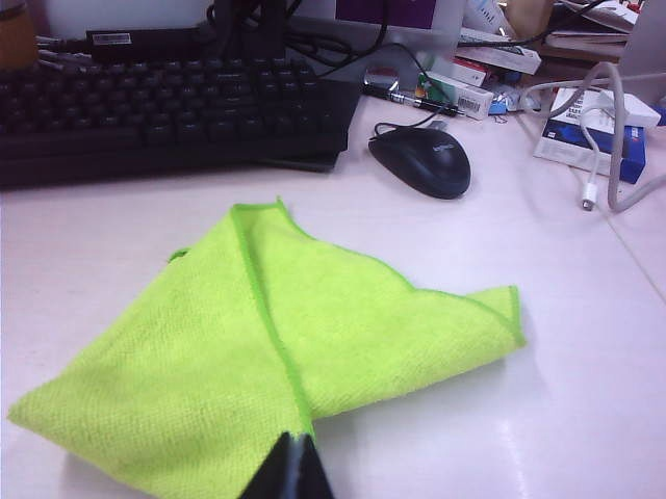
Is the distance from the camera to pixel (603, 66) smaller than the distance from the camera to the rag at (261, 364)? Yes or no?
No
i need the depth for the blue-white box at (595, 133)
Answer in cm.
47.6 cm
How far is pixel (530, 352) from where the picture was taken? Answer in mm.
274 mm
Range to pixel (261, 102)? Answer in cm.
42.1 cm
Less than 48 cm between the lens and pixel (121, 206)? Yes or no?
Yes
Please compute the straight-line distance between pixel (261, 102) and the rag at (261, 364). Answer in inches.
10.9 in
